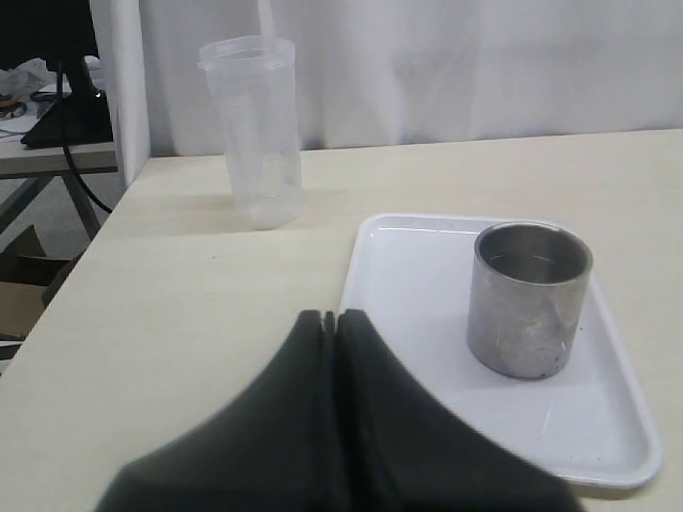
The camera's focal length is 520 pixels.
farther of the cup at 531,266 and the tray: The cup.
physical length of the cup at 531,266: 10.3 cm.
